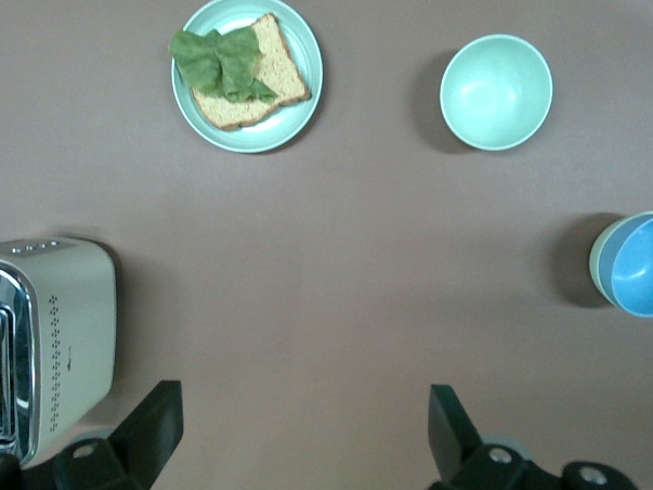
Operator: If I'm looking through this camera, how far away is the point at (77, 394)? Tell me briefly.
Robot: The estimated depth of the point at (77, 394) from the camera is 53.6 cm.
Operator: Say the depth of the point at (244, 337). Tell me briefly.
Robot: The depth of the point at (244, 337) is 62.2 cm.
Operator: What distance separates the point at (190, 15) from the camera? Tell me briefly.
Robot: The depth of the point at (190, 15) is 56.5 cm.
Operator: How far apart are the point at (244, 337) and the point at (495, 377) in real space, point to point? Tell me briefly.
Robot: Measured point to point, the point at (244, 337) and the point at (495, 377) are 37.4 cm apart.
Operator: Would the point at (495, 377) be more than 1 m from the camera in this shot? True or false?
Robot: false
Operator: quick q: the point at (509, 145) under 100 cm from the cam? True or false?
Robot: true
